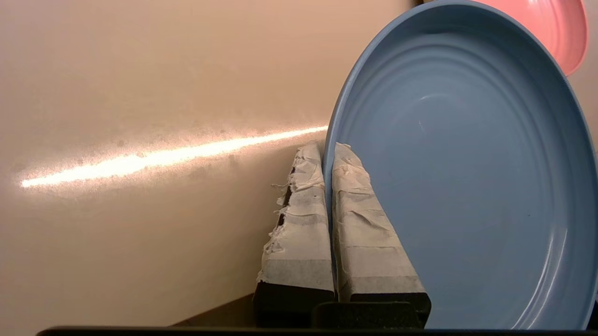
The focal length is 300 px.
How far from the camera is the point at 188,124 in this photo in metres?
0.202

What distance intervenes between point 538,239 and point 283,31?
0.236 metres

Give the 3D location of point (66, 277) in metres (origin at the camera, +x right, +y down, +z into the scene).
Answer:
(-0.123, 0.056, 0.158)

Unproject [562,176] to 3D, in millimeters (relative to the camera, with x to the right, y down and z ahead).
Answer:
(169, 3, 193)

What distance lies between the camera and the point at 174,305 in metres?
0.175

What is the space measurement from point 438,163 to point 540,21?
330mm

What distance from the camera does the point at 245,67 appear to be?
0.228m

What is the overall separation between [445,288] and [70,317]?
0.200 metres

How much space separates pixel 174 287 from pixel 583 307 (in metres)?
0.236

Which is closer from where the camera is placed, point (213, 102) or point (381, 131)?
point (381, 131)

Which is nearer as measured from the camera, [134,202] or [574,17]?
[134,202]

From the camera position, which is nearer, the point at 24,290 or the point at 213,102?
the point at 24,290

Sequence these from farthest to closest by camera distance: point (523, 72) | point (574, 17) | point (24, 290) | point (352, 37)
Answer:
point (574, 17)
point (352, 37)
point (523, 72)
point (24, 290)

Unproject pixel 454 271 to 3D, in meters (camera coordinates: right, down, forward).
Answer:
(0.088, 0.057, 0.170)

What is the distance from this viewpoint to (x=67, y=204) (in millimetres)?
165

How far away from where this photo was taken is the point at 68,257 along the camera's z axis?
0.160 meters

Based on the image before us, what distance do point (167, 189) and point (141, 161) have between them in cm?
2.3

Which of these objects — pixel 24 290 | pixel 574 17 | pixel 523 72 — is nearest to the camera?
pixel 24 290

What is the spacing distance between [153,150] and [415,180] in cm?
15.8

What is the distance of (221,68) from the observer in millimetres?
220

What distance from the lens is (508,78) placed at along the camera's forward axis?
0.588 feet

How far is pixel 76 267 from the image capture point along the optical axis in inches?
6.30

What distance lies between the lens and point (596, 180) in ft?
0.600
